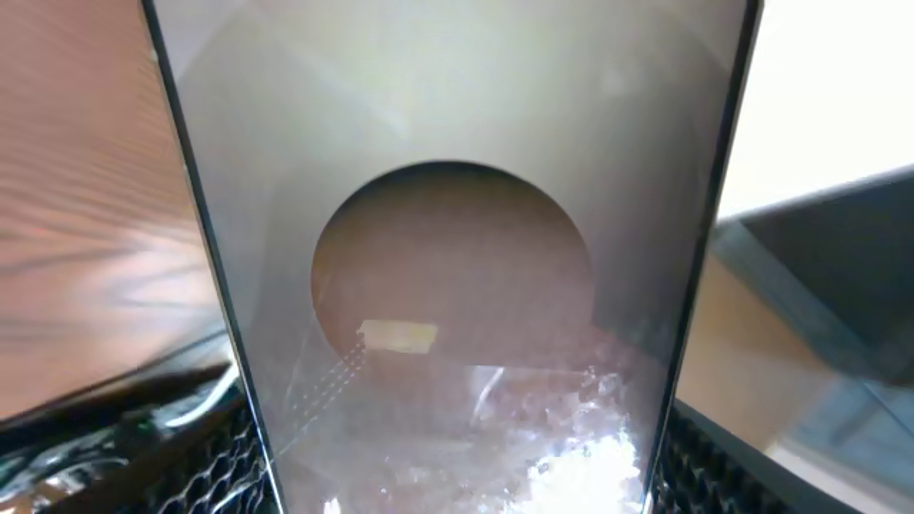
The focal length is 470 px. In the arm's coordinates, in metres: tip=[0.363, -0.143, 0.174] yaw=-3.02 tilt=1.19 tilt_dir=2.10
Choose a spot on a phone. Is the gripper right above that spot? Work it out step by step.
Phone: at (454, 154)
Going straight down, the gripper lands at: (455, 421)
Gap right in the image ≈ 0.032 m
Gap up in the image ≈ 0.032 m
Image right, in the arm's axes = (cos(yaw), sin(yaw)) = (cos(-3.02), sin(-3.02)) = (-0.993, -0.121)
Image up, in the arm's axes = (-sin(yaw), cos(yaw)) = (0.121, -0.993)
Move = gap right × image right + gap up × image up = 0.032 × (-0.993, -0.121) + 0.032 × (0.121, -0.993) = (-0.028, -0.036) m
New position = tip + move = (0.363, -0.143) + (-0.028, -0.036) = (0.335, -0.179) m
Length of the move = √((-0.028)² + (-0.036)²) = 0.046 m
Lined up (within 0.02 m)? 0.046 ≥ 0.02, so no
